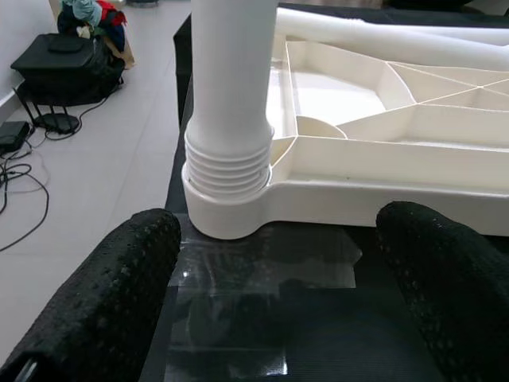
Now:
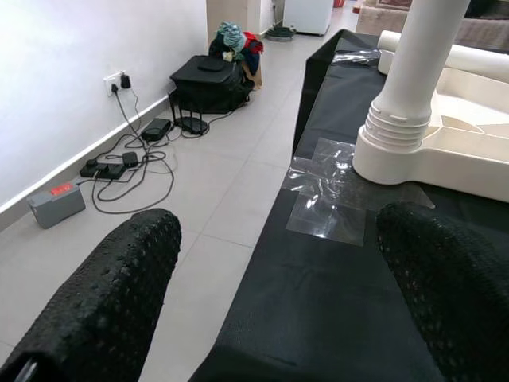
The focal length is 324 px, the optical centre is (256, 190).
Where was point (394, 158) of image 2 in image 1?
[235, 209]
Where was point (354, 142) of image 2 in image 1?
hidden
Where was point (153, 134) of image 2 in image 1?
[7, 144]
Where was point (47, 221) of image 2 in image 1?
out of view
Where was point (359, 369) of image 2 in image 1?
out of view
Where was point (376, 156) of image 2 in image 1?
[212, 209]
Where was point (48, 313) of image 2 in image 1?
on the gripper
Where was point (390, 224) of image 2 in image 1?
on the gripper
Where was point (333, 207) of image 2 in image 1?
hidden
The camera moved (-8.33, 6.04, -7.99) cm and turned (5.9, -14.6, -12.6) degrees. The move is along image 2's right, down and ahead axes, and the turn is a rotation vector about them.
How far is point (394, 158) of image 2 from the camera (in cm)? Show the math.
Same point in image 1: (235, 209)
Lens distortion: small
Corrected for the turn = (235, 209) rotated by (-5.9, 14.6, 12.6) degrees = (310, 247)
Disparity in y = 247 − 158 = 89 px
Pixels from centre = 247 − 190 = 57 px
Depth = (focal length × move down − pixels from centre × move ahead) / disparity = (324 × 6.04 − 57 × (-7.99)) / 89 = (1956.96 − (-455.43)) / 89 = 2412.39 / 89 = 27.1 cm
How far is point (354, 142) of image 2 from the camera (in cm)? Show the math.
Same point in image 1: hidden, so can't triangulate
Depth ≈ 35.6 cm
